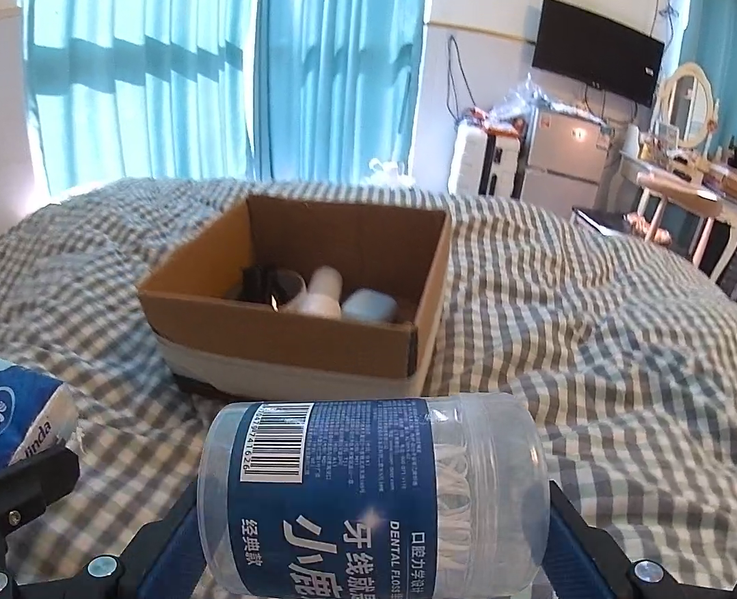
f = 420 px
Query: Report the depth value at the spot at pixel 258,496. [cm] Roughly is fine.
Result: 9 cm
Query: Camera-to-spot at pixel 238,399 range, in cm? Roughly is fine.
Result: 33 cm
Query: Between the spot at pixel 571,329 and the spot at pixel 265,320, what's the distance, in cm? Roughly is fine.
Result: 31 cm
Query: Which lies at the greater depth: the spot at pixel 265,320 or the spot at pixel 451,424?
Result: the spot at pixel 265,320
